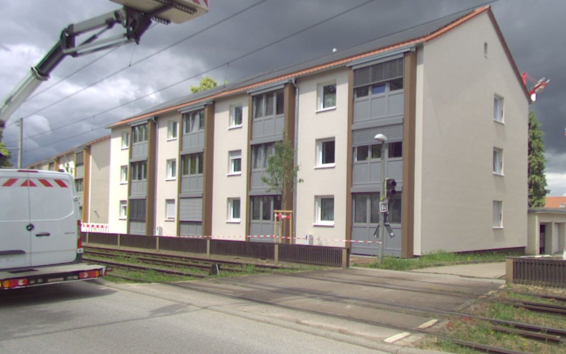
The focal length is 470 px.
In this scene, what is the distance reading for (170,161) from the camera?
1304 inches

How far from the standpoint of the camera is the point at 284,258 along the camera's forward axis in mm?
15489

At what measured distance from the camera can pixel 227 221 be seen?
90.4 feet

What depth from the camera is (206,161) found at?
28.5m

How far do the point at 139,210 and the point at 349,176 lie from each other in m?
19.3

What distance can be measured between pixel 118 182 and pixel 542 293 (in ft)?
113

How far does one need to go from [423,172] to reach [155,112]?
23204 mm

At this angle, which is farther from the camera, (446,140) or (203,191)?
(203,191)

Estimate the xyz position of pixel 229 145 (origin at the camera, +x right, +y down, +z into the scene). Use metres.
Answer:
(-3.02, -1.72, 27.69)

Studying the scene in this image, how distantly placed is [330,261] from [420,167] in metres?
6.48

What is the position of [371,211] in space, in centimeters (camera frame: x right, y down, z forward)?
(370, 141, 1946)

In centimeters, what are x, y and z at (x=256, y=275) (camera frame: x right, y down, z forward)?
(-66, 240, 1196)

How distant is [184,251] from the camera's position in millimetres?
20008

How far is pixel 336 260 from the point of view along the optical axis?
13.9 m

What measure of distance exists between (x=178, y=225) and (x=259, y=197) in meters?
7.42

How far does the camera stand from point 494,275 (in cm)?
1287

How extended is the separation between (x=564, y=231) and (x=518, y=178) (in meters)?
9.86

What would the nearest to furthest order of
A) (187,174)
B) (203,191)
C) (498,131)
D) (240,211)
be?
(498,131), (240,211), (203,191), (187,174)

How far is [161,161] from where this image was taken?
1318 inches

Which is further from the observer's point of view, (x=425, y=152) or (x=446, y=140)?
(x=446, y=140)

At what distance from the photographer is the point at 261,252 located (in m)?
16.4

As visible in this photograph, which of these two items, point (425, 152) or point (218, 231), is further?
point (218, 231)

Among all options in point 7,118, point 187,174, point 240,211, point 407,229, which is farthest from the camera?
point 187,174
